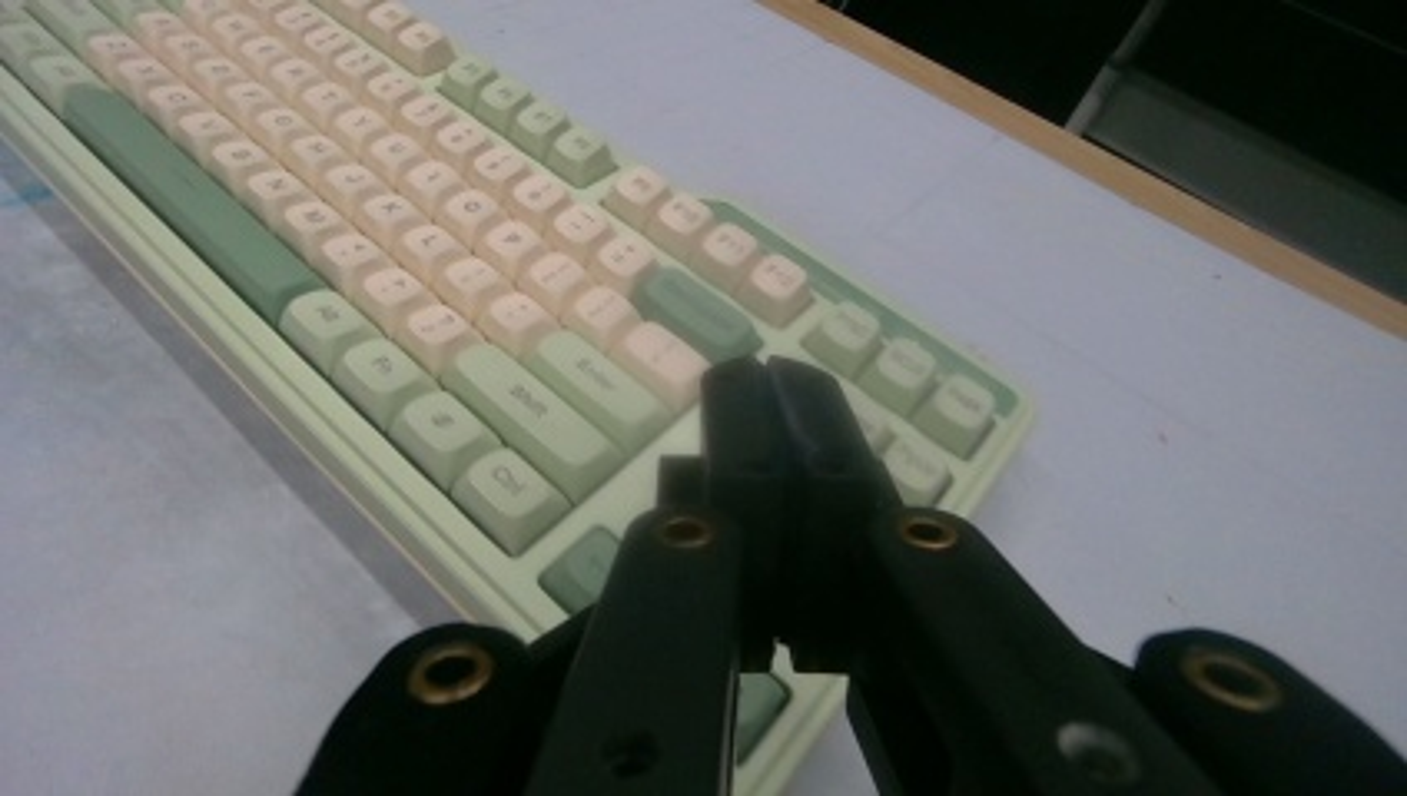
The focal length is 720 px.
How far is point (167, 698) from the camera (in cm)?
15.0
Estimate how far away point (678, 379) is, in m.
0.193
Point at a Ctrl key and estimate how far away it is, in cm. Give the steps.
Location: (506, 492)
Edges: (474, 464), (542, 532)
Size in the image = √((542 - 474)² + (532 - 464)²) = 96 px
True size ≈ 2.2 cm
Distance from the camera = focal length × true size / size in the image = 720 × 2.2 / 96 = 16.5 cm
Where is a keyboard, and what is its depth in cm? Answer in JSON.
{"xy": [472, 296], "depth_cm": 20.0}
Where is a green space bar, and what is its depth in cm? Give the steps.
Location: (257, 263)
Edges: (166, 218), (207, 174)
Size in the image = √((207 - 166)² + (218 - 174)²) = 60 px
True size ≈ 1.7 cm
Distance from the camera = focal length × true size / size in the image = 720 × 1.7 / 60 = 20.4 cm
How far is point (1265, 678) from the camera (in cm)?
5.8
